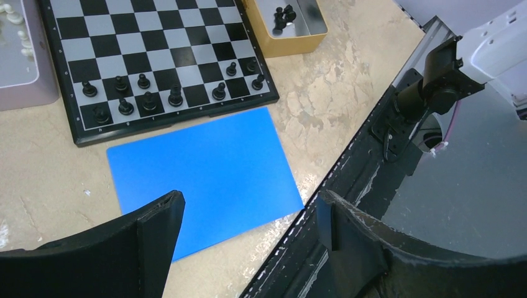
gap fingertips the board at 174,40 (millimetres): 329
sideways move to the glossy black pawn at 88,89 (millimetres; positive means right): -210
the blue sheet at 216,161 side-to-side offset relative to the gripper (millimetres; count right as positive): -62
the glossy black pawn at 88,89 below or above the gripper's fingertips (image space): above
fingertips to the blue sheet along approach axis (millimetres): 157
